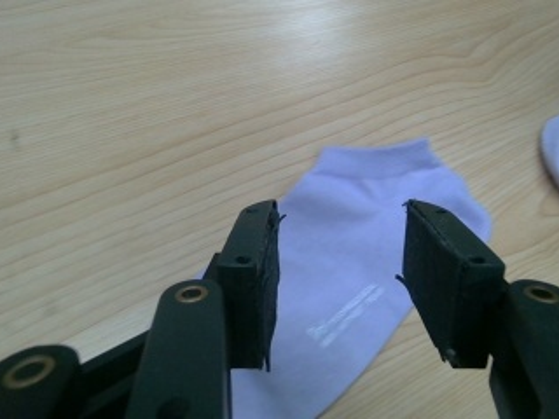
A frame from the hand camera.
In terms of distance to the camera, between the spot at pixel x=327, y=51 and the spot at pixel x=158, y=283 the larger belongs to the spot at pixel x=327, y=51.
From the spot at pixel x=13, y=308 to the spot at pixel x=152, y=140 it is 10 cm.
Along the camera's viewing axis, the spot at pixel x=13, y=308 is 17 cm out.
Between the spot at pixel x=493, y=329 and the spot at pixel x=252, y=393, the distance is 11 cm.
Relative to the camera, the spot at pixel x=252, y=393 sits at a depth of 15 cm.
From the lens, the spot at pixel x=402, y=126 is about 23 cm away.
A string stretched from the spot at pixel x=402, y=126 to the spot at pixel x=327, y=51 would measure 8 cm.
